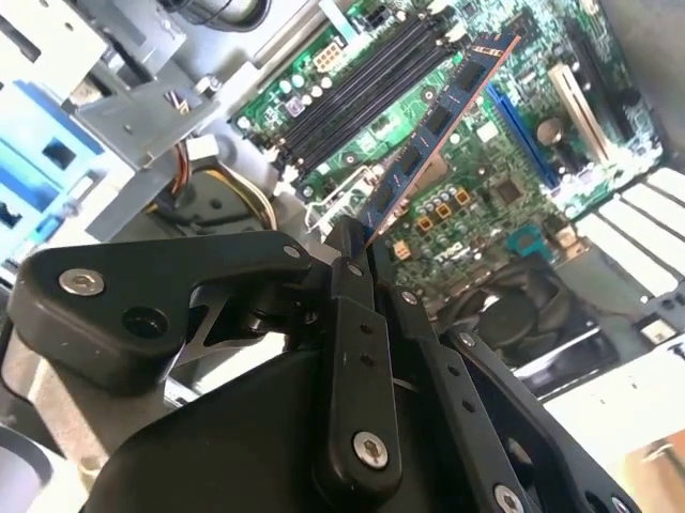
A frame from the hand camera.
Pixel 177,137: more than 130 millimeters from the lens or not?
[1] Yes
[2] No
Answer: 1
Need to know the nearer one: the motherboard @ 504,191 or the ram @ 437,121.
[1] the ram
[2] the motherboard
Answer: 1
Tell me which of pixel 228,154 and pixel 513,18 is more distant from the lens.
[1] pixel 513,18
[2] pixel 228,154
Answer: 2
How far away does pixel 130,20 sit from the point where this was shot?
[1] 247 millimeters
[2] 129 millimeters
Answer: 1
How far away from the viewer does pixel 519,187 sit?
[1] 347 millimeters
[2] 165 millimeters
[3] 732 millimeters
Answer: 1
